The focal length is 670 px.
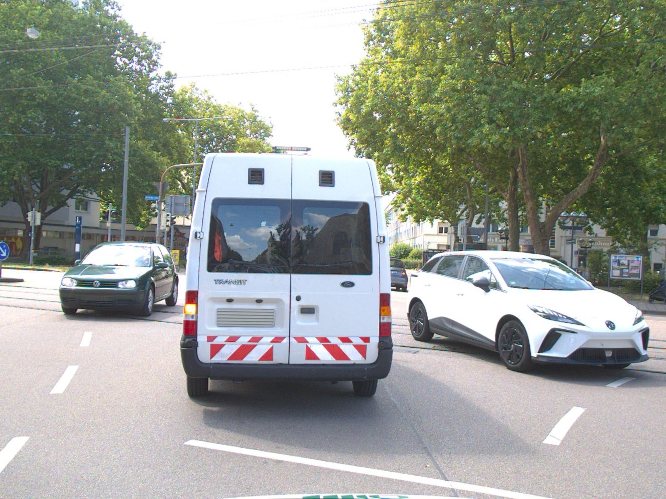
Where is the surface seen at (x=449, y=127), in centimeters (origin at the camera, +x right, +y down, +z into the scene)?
(498, -501, 2887)

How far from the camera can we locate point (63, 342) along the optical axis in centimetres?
992

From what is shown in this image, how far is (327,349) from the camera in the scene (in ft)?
19.5

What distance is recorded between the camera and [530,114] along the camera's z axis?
2800 cm

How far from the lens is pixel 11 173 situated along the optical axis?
4501cm

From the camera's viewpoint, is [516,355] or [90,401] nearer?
[90,401]

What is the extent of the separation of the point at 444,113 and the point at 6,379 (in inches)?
947

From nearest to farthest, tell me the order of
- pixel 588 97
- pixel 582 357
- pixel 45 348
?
pixel 582 357, pixel 45 348, pixel 588 97

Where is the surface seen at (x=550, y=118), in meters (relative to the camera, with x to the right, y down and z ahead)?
(9.10, -5.23, 28.33)

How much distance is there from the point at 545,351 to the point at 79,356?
19.9 feet

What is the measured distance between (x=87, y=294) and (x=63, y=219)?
6520 cm

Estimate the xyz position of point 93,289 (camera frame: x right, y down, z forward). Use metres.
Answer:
(-4.64, 0.75, 12.97)

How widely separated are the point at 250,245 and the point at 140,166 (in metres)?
42.9

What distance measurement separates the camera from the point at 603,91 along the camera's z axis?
27.0 m

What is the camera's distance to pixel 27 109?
4380 centimetres

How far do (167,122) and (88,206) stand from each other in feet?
114

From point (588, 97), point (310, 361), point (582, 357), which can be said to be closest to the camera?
point (310, 361)

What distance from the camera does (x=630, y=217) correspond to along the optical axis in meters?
38.4

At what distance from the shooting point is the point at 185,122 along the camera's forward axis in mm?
52998

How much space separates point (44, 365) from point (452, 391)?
492cm

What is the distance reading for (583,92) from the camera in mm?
27327

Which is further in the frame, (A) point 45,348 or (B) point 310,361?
(A) point 45,348

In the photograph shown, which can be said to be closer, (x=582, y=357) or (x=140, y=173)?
(x=582, y=357)
